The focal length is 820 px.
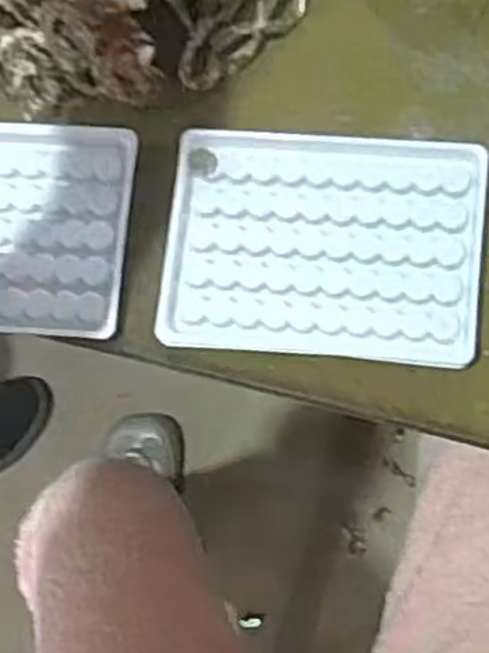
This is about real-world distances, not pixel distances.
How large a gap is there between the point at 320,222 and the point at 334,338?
0.05 meters

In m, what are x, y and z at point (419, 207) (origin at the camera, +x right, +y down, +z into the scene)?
(0.074, -0.049, 0.349)

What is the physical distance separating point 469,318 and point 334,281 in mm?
58

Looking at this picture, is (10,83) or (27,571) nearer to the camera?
(10,83)

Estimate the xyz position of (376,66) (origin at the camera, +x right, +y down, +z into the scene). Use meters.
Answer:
(0.060, -0.114, 0.380)

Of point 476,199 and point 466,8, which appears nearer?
point 476,199

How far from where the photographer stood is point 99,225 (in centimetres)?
37.8

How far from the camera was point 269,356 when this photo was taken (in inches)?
13.72

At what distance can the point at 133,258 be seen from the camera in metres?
0.37

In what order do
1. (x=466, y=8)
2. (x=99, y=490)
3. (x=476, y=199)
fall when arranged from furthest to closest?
(x=99, y=490), (x=466, y=8), (x=476, y=199)

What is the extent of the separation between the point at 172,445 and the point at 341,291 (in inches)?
30.52

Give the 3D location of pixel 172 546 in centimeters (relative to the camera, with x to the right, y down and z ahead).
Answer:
(-5.2, 16.1, 59.1)

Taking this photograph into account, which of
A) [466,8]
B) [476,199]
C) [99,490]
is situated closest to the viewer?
[476,199]

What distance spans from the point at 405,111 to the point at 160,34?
0.11 m

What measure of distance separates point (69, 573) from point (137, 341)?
10.73 inches

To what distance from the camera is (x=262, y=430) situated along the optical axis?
3.447 ft

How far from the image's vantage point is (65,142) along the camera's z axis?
1.283ft

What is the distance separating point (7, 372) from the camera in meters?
1.10

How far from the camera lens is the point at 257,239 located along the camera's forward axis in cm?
35.7

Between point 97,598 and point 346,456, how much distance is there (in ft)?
1.69

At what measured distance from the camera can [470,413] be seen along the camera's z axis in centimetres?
33.3

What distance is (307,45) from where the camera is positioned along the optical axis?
0.39 metres
